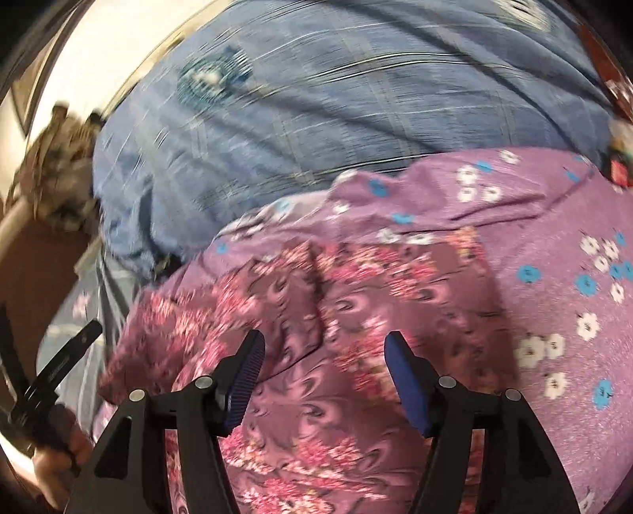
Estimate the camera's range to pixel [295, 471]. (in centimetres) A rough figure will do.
13 cm.

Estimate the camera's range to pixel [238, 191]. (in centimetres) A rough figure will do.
35 cm.

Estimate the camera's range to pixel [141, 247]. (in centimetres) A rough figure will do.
44 cm.

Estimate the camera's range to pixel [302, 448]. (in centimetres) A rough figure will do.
14 cm.

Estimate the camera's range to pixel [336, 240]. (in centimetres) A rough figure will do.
27 cm.

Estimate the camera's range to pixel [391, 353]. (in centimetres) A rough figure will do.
10 cm.

